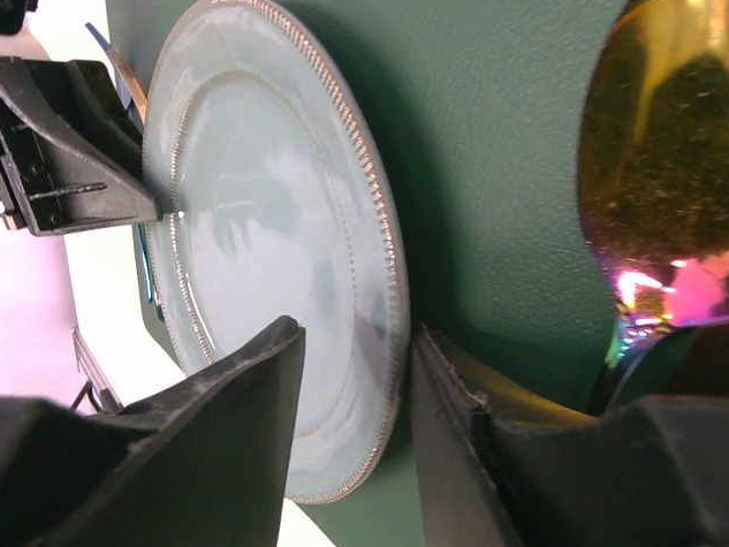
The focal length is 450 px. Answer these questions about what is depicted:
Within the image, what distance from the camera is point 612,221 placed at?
99mm

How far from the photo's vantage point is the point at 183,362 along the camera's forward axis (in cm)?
29.7

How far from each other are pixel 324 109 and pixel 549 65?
0.226 ft

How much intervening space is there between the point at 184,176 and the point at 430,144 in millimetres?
177

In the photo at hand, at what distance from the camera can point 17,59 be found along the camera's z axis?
251 millimetres

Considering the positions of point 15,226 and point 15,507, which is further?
point 15,226

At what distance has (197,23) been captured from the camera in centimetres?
19.1

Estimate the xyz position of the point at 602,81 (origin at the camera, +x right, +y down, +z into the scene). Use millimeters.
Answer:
(47, -38, 87)

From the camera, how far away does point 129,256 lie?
414 millimetres

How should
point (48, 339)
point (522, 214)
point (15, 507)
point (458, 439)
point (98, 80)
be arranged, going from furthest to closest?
point (48, 339)
point (98, 80)
point (522, 214)
point (458, 439)
point (15, 507)

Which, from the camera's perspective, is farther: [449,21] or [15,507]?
[449,21]

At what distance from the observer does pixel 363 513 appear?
20.0 cm

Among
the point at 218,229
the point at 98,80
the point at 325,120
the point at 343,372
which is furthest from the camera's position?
the point at 98,80

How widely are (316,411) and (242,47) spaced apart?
15.1 centimetres

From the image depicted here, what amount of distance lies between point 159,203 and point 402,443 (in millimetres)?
188

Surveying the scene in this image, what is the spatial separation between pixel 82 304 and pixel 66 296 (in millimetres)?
115

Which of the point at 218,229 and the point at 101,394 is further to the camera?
the point at 101,394

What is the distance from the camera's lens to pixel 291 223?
0.186 metres

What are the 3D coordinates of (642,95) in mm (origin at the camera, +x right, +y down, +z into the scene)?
(52, -33, 84)

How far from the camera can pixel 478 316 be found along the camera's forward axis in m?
0.135

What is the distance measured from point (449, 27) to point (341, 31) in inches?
1.86

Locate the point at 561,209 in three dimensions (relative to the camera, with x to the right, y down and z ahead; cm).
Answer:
(4.8, -1.6, 11.1)

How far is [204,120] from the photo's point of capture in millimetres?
228
